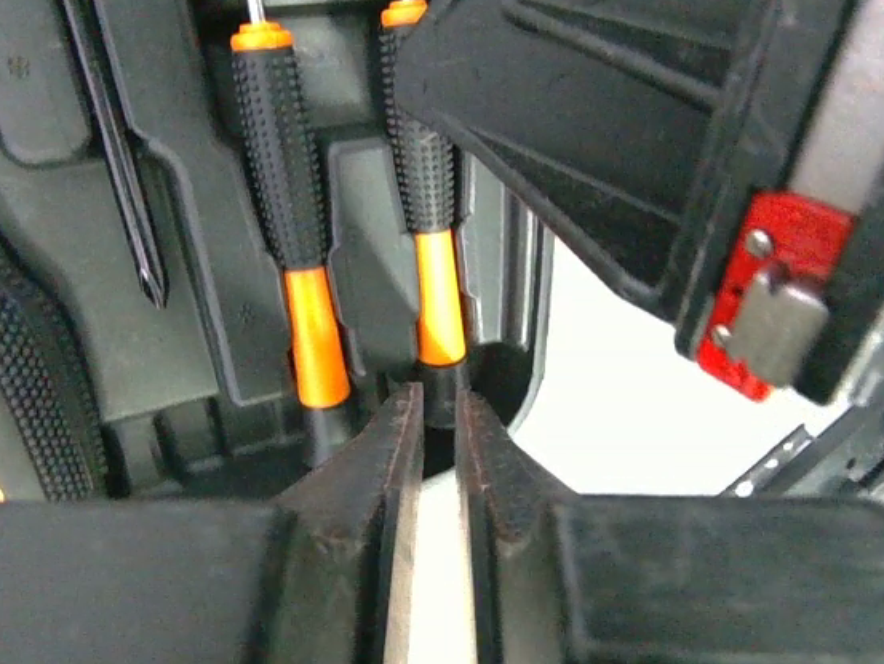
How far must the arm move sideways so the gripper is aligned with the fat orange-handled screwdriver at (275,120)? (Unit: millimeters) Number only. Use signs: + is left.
28
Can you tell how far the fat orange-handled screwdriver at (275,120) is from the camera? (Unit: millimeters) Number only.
111
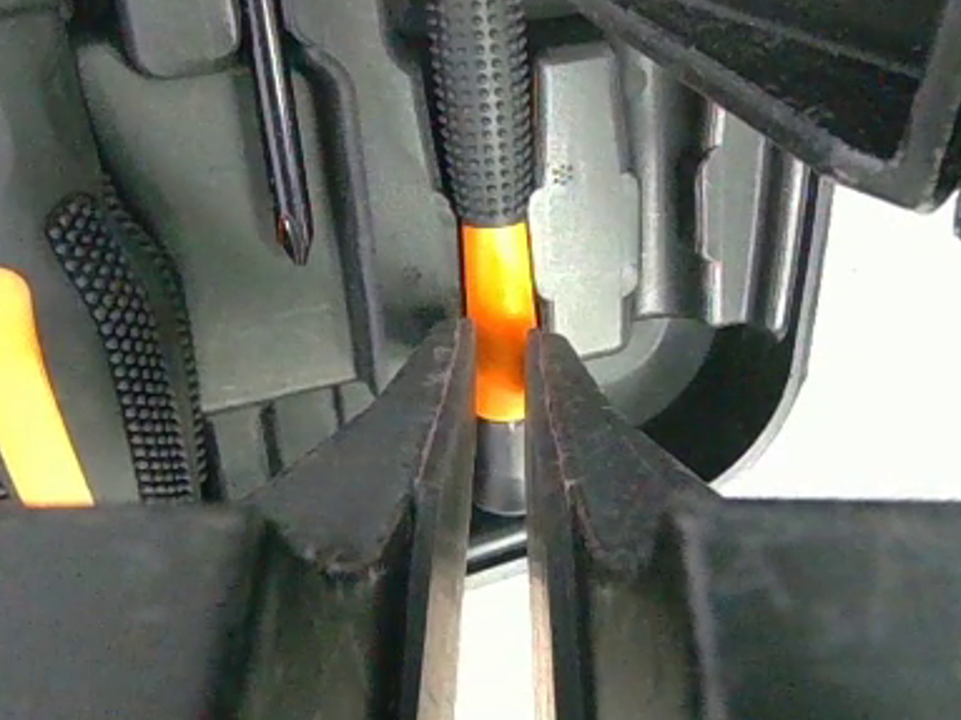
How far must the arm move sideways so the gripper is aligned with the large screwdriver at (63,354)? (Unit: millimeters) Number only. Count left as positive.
54
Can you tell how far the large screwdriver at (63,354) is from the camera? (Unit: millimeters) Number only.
124
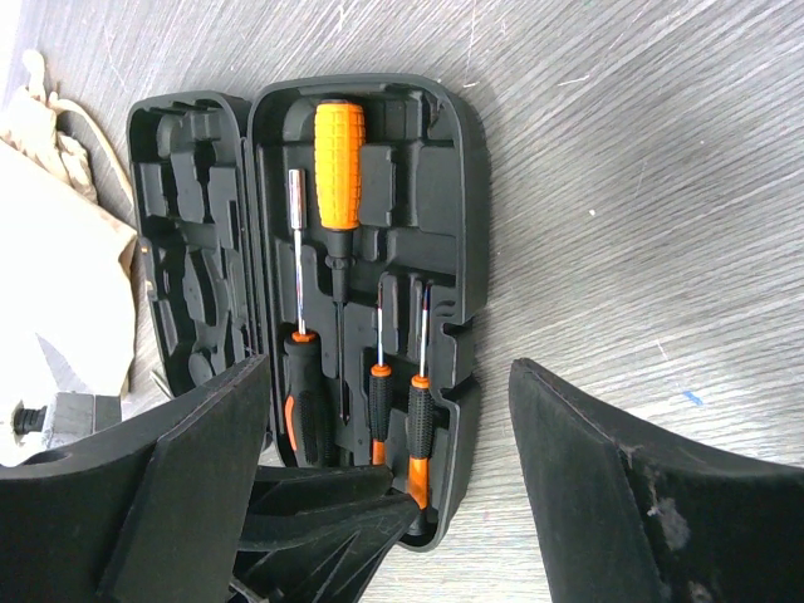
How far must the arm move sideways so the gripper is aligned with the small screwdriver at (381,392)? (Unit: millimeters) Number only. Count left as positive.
5
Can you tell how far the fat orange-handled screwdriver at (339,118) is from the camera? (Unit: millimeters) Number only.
238
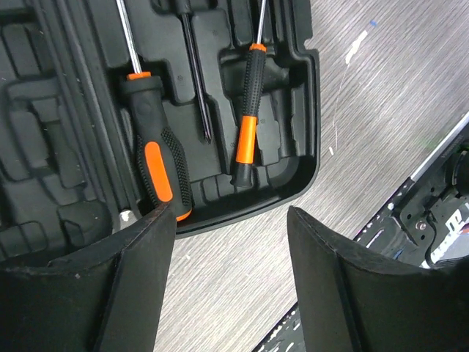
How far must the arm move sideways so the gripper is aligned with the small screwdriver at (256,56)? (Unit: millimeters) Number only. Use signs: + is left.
-15
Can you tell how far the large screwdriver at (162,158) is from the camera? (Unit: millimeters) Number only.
179
